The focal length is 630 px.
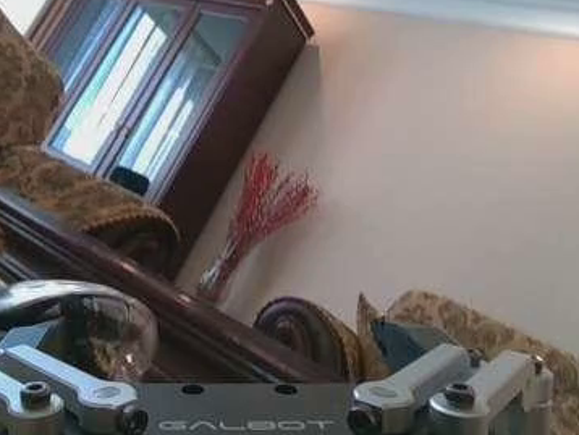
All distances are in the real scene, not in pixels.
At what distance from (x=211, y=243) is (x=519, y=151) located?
142.3 cm

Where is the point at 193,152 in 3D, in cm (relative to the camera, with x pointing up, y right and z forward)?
(30.1, -44.9, 290.1)

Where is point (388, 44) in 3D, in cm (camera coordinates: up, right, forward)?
(84.9, 47.7, 315.3)

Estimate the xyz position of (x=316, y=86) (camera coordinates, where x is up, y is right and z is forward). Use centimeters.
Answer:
(66.3, 12.7, 321.5)

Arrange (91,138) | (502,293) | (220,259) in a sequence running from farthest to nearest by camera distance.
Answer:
(91,138)
(220,259)
(502,293)

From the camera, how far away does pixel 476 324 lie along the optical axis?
223.1 cm

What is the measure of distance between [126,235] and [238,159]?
1672mm

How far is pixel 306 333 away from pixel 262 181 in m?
1.158

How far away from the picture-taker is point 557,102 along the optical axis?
271.6 centimetres

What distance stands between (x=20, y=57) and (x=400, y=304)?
1529 mm

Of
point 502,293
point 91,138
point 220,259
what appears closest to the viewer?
point 502,293

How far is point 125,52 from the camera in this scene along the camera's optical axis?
3.354 m

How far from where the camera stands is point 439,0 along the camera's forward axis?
312.7 cm

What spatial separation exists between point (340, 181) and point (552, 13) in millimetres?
1159

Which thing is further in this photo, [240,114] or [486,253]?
[240,114]

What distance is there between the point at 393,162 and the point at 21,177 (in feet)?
5.605

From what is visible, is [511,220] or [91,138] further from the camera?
[91,138]

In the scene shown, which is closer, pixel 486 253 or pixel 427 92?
pixel 486 253

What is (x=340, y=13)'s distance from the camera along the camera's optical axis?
3.343 m

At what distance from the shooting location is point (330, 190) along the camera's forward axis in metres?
2.953

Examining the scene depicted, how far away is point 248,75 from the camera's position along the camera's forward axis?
9.958 ft

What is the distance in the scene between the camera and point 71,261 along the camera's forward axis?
693 millimetres

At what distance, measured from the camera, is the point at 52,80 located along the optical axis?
190.8cm
